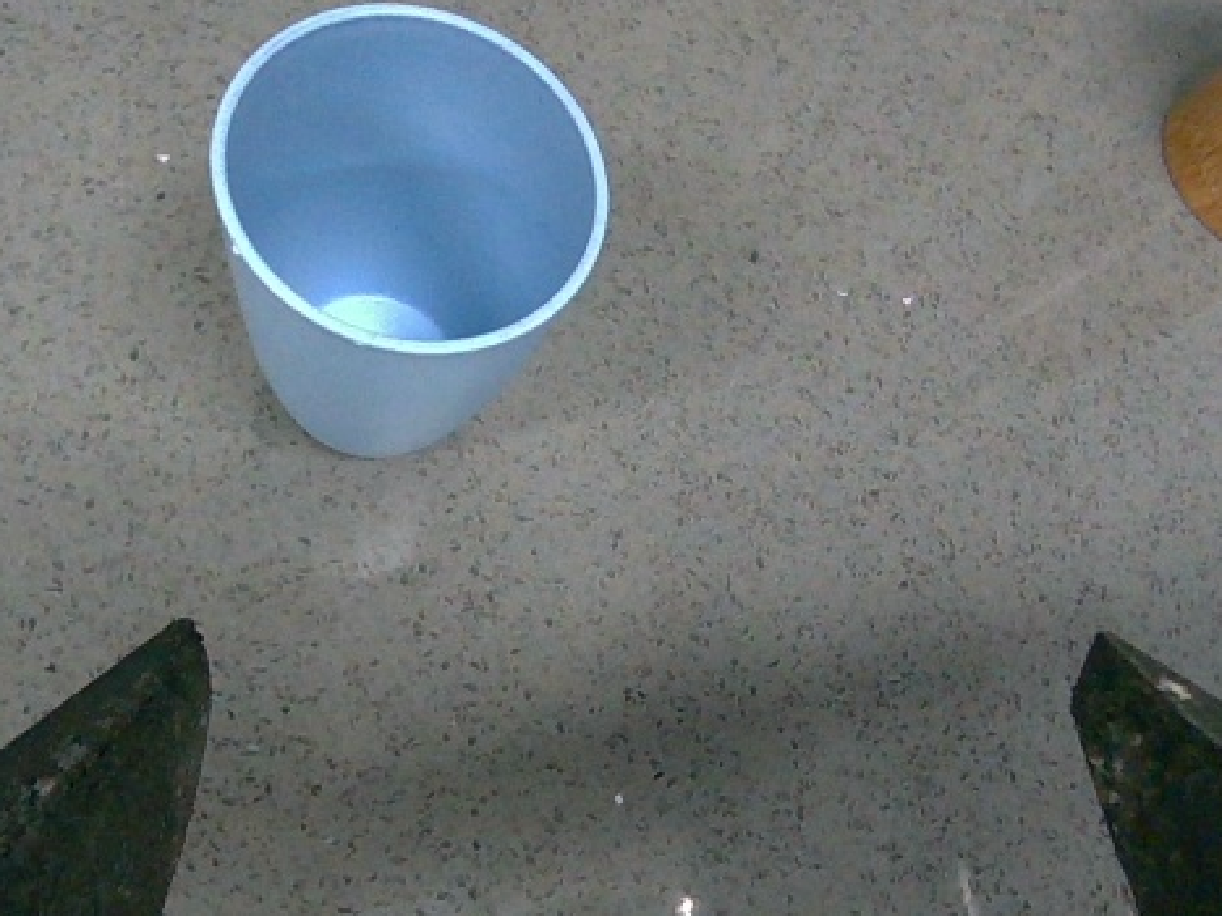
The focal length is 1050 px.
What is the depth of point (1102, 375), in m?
0.363
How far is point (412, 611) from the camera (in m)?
0.279
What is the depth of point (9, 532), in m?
0.261
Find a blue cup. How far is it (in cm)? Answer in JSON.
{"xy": [404, 171], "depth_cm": 26.0}
